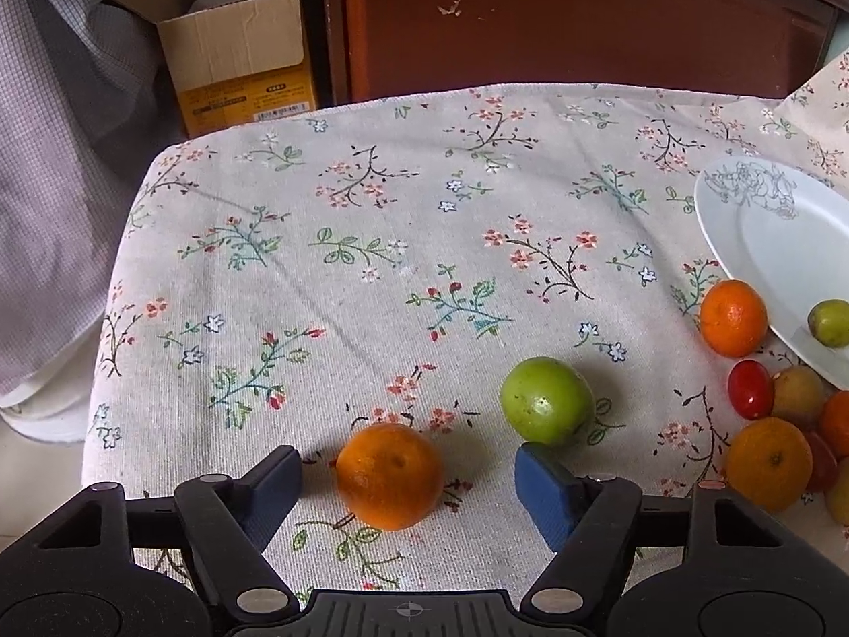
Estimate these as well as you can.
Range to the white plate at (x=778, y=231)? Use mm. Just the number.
247

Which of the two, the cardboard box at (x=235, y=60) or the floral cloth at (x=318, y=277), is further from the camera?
cardboard box

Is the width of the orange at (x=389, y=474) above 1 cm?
Yes

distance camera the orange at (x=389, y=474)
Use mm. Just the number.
140

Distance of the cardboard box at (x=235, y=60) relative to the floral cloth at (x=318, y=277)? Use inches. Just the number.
11.1

